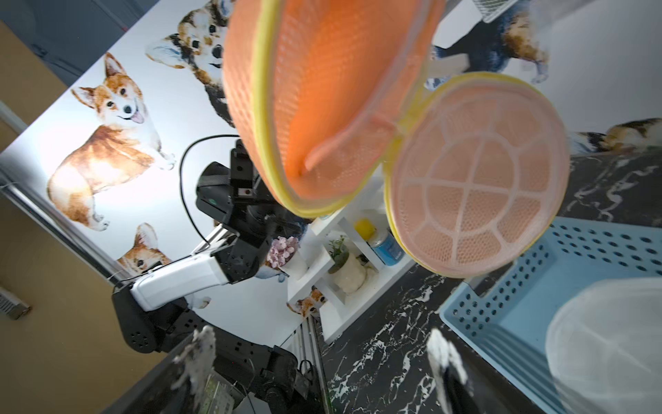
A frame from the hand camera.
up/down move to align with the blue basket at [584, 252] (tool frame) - 4.1 inches down
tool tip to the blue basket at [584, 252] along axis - 8.0 inches
